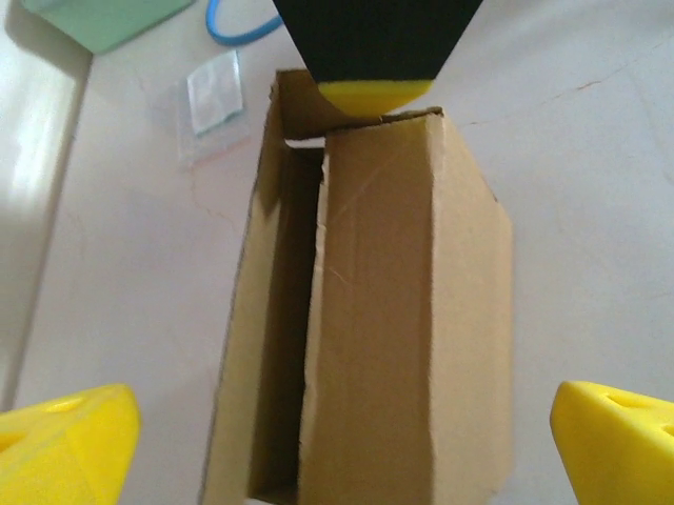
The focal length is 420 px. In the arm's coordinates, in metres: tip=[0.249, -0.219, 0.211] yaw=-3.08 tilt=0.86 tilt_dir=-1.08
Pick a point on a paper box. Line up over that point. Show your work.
Paper box: pixel (400, 316)
Where the gripper would land: (405, 399)
Gap right in the picture ≈ 0.002 m
Gap up in the picture ≈ 0.026 m
Picture right, in the arm's axes = (cos(yaw), sin(yaw)) = (cos(-3.08), sin(-3.08)) = (-0.998, -0.062)
Picture up, in the arm's axes = (-sin(yaw), cos(yaw)) = (0.062, -0.998)
Move = gap right * picture right + gap up * picture up = 0.002 * (-0.998, -0.062) + 0.026 * (0.062, -0.998) = (0.000, -0.026) m
Goal = tip + move = (0.249, -0.219) + (0.000, -0.026) = (0.249, -0.245) m
Distance to move = sqrt(0.000^2 + (-0.026)^2) = 0.026 m
Lined up to begin with (within 0.02 m)? 0.026 >= 0.02, so no
